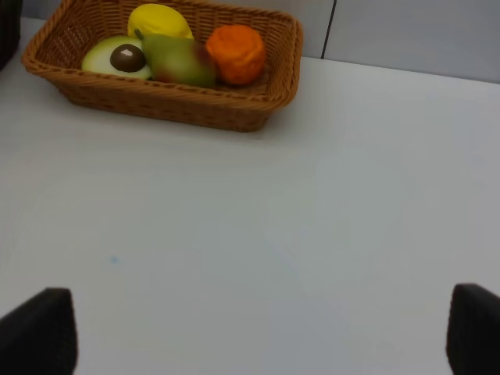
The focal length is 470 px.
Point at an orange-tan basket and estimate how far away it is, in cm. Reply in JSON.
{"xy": [235, 109], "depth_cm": 49.1}
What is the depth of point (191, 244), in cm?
44.2
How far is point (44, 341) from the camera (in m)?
0.102
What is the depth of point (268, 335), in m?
0.388
